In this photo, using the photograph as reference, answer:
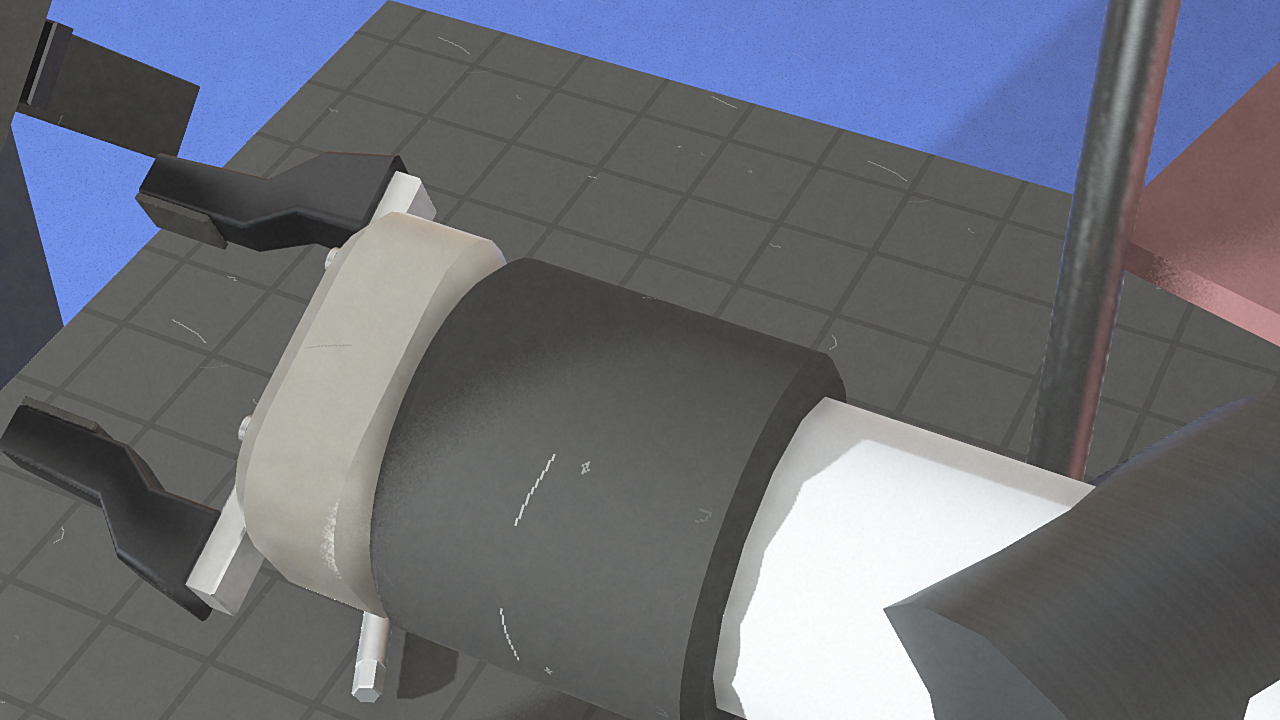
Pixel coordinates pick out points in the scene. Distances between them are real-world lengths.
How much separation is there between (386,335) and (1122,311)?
47.4 cm

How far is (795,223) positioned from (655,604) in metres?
0.492

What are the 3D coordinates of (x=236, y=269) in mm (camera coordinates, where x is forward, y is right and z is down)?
(799, -152, -34)

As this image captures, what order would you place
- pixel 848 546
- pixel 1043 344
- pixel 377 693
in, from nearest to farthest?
pixel 848 546
pixel 377 693
pixel 1043 344

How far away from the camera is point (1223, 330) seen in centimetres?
77.2

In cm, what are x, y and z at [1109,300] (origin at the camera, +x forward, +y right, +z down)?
(41.8, 9.2, -1.2)

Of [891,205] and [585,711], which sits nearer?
[585,711]

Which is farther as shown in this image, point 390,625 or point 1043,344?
point 1043,344

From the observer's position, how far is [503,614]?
350mm

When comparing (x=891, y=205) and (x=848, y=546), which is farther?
(x=891, y=205)

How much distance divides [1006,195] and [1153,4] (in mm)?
463

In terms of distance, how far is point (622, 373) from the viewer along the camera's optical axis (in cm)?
34.7

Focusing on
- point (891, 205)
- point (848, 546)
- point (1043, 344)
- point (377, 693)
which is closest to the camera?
point (848, 546)

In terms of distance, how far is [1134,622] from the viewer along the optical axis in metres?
0.311

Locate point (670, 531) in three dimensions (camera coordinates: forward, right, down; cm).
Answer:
(33.5, 0.5, 2.7)

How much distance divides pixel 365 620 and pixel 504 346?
32.6cm

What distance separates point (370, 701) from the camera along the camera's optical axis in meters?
0.645

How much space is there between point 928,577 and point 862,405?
1.365ft

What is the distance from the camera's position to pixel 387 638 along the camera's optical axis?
0.656m

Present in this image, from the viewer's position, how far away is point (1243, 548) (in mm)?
321

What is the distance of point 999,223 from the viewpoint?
0.816 metres

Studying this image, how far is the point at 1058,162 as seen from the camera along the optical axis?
2.261 m

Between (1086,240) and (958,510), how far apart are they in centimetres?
9.2
